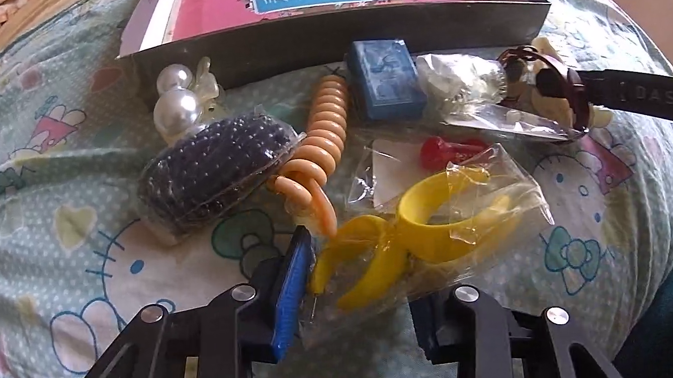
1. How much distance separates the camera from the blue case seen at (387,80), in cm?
14.1 cm.
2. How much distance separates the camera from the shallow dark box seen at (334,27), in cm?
15.1 cm.
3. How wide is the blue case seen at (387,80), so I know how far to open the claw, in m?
0.032 m.
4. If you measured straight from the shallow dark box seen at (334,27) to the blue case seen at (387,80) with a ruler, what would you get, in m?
0.042 m.
